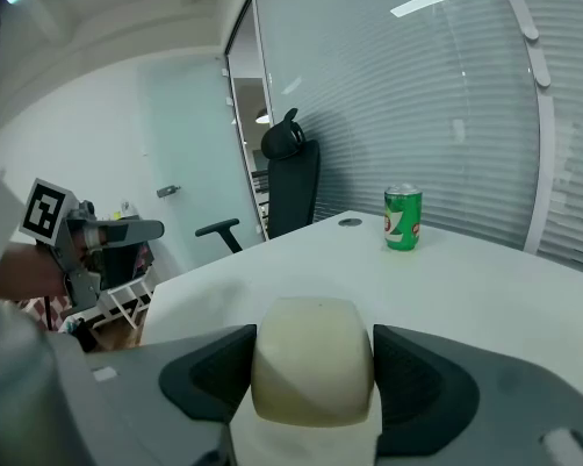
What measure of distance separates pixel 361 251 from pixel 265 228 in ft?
6.039

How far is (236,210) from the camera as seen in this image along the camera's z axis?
1907mm

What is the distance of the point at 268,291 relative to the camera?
27.1 cm

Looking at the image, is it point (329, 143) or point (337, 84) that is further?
point (329, 143)

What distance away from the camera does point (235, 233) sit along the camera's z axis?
1.943 m

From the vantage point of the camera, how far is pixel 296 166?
66.9 centimetres

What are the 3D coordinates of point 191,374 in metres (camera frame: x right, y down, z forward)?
(-0.033, 0.044, 0.043)

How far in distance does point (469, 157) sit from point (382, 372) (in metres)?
0.461

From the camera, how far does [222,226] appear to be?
96.3cm

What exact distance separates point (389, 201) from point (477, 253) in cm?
19.5

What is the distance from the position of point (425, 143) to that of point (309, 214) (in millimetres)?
424

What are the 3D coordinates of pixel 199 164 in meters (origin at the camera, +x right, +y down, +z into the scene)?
(-0.925, -0.678, 1.626)

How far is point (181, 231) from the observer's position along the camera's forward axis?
5.403 feet

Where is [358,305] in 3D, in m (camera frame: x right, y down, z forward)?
(0.084, 0.092, 0.201)

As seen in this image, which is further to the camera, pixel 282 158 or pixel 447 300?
pixel 282 158

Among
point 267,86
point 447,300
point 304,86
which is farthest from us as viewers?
point 267,86

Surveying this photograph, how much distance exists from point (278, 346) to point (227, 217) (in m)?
1.937

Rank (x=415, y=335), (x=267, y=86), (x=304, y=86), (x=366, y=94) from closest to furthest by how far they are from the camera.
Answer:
1. (x=415, y=335)
2. (x=366, y=94)
3. (x=304, y=86)
4. (x=267, y=86)

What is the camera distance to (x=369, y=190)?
550 mm

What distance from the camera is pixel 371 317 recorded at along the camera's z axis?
177 mm

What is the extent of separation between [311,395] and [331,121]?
74.1cm

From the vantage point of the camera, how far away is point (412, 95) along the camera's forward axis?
1.030 ft

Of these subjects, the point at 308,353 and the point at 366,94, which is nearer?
the point at 308,353
